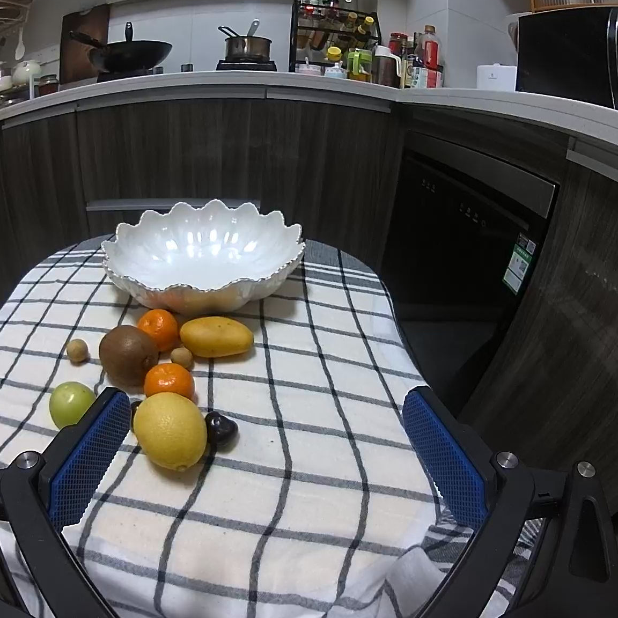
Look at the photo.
Leaving out the nearer of the mango and the lemon to the camera, is the mango the one left? Answer: Yes
To push the mango off the farther of the photo's left and right edges, which side of it do I poke, left or right? Answer: Left
After exchanging the positions of the mango and the lemon, would the camera see the lemon as the nearer of the two? Answer: No
